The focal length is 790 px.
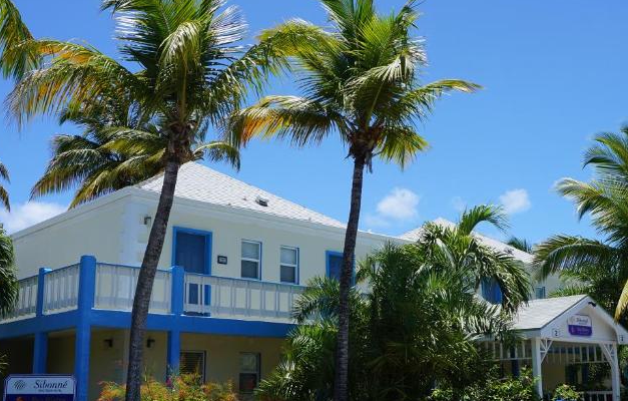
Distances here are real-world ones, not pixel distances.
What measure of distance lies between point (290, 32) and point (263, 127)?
2.74 m

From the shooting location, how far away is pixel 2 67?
13.5 metres

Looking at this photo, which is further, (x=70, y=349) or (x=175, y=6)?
(x=70, y=349)

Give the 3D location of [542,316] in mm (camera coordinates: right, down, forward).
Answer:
(5545, 2808, 19020)

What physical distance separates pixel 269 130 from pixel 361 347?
4.45m

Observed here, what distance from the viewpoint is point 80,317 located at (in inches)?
574

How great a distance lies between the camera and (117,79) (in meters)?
12.3

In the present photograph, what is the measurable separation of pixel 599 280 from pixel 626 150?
368cm

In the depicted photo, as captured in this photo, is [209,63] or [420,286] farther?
[420,286]

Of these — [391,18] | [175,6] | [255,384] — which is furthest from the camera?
[255,384]

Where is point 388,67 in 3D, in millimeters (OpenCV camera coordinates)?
(1254, -2240, 13405)

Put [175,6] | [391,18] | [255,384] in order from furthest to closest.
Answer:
[255,384]
[391,18]
[175,6]

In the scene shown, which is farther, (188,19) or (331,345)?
(331,345)

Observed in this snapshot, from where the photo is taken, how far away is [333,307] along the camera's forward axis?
53.5 feet

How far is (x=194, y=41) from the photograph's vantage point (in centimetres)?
1137

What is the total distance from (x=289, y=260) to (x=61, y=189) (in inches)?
577

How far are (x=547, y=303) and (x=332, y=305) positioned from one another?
693 centimetres

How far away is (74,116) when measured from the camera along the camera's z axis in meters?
14.2

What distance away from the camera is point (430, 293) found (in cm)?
1498

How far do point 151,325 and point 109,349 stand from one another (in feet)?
10.5

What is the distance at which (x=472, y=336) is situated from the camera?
16.4m

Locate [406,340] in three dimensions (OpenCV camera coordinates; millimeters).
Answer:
(1672, 2534, 14273)

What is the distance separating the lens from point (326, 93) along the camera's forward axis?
14777mm
